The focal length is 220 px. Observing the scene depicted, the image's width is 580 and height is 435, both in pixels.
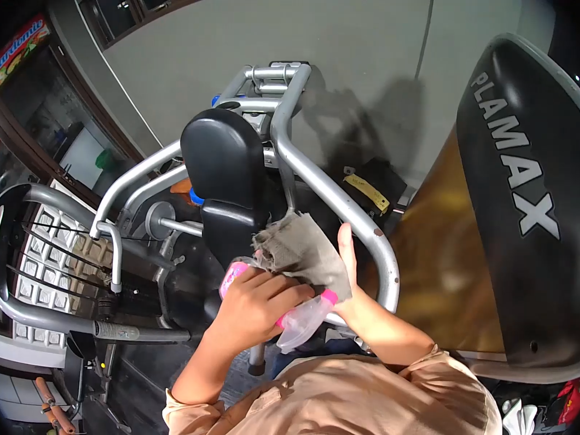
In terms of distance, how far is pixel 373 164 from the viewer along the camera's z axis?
1.188 meters

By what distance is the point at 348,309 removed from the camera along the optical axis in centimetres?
32.3

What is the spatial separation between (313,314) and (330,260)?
84 millimetres

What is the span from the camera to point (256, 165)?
556 mm

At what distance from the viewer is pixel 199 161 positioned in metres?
0.586

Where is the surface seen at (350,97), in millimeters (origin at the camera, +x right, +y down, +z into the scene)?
(311, -622, 995)

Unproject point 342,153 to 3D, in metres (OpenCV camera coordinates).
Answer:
(0.328, -0.400, 1.333)

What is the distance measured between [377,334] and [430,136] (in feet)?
3.436

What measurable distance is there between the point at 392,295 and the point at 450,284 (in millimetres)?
127

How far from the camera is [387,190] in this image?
123.1cm

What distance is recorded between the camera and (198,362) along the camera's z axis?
0.258 meters

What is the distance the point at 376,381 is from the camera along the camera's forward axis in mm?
245

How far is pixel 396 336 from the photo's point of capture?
0.967ft

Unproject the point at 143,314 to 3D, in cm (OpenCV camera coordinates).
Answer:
(-94.1, 60.6, 109.6)

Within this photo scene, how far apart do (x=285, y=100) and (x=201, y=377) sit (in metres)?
0.723

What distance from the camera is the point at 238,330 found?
23.0 cm
